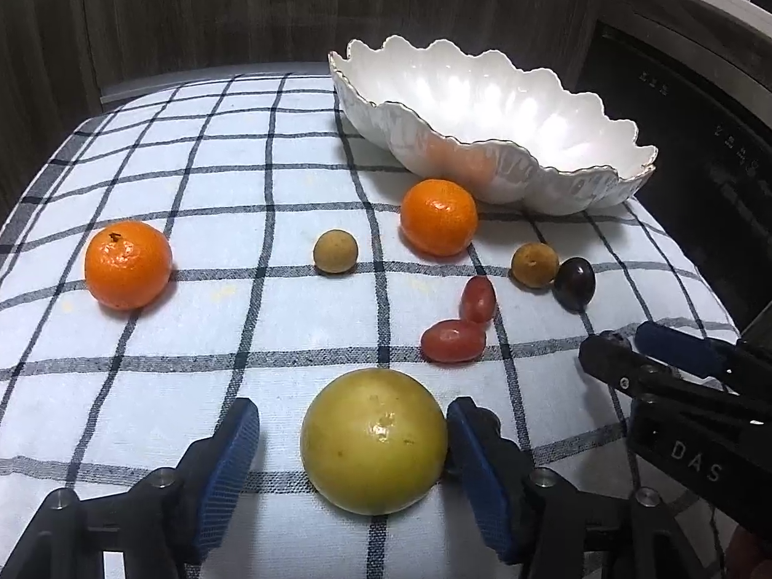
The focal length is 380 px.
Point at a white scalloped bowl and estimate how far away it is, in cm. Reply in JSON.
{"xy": [501, 129], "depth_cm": 33.1}
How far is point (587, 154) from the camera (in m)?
0.29
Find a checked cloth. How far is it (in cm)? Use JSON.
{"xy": [54, 390], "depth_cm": 13.3}
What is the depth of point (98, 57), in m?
0.47
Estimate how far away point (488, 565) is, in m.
0.11
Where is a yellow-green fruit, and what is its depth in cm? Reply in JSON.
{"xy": [375, 437], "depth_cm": 9.8}
